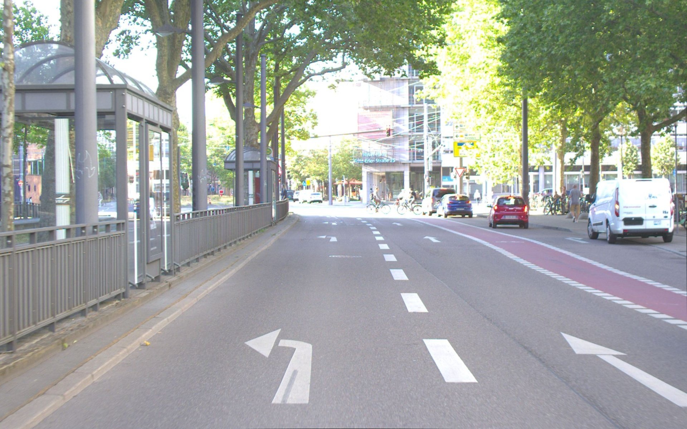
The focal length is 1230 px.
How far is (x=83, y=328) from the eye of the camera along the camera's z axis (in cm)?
1219

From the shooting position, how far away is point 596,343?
43.5 feet

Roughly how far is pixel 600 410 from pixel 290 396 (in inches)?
92.3

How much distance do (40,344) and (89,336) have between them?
733 millimetres

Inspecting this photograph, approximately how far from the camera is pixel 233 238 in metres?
27.7

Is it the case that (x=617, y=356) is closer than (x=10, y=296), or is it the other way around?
(x=10, y=296)

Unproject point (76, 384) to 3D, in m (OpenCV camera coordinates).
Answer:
(-2.05, 1.34, 9.49)

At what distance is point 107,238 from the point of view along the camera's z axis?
1328cm

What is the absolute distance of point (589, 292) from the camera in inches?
787

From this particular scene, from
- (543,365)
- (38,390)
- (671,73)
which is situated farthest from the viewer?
(671,73)

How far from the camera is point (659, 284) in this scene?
22037mm

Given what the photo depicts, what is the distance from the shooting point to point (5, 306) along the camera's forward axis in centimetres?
934

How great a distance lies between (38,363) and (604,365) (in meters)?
5.12

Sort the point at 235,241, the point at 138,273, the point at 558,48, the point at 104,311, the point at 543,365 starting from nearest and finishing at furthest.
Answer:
the point at 543,365, the point at 104,311, the point at 138,273, the point at 235,241, the point at 558,48

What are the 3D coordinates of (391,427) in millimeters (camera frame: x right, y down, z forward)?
(338, 1461, 8277)

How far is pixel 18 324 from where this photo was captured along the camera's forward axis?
9675 mm

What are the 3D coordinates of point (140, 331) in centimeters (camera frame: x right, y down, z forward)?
(-212, 127, 1291)

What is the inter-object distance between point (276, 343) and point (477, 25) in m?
62.7

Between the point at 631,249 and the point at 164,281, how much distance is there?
21163 mm

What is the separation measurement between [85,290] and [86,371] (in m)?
2.14

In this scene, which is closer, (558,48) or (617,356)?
(617,356)

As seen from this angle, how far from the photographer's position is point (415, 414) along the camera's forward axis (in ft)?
28.8

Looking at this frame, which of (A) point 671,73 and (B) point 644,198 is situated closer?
(B) point 644,198
